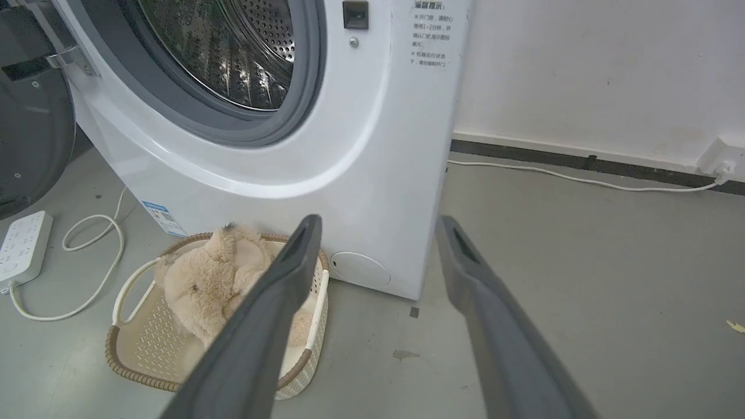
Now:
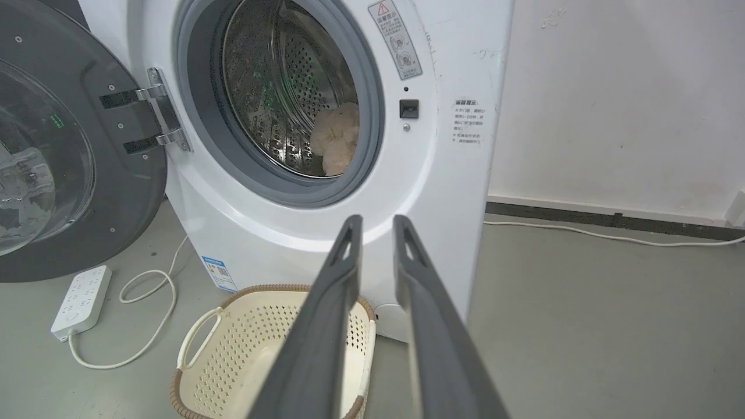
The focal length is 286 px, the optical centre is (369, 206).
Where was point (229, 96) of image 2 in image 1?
[138, 0]
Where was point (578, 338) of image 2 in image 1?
[536, 282]
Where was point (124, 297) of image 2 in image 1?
[68, 244]
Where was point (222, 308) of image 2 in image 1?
[165, 258]
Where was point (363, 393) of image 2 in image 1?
[311, 346]
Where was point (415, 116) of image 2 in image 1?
[365, 26]
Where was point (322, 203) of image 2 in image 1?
[263, 142]
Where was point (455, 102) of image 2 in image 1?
[414, 5]
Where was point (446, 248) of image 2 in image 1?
[403, 196]
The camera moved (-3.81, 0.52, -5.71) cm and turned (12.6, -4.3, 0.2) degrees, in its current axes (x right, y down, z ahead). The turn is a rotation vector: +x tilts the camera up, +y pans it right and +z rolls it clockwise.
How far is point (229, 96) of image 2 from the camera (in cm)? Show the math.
Same point in image 1: (138, 0)
Lens distortion: too large to triangulate
Depth ≈ 51.5 cm
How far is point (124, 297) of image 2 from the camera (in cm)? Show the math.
Same point in image 1: (68, 244)
Lens distortion: too large to triangulate
Depth ≈ 78.4 cm
